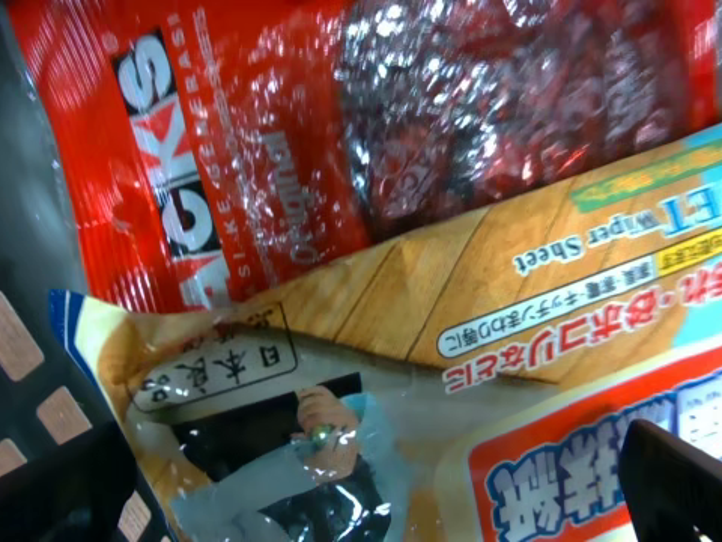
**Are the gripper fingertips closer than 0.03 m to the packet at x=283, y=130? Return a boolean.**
false

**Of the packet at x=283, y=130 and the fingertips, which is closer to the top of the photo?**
the packet at x=283, y=130

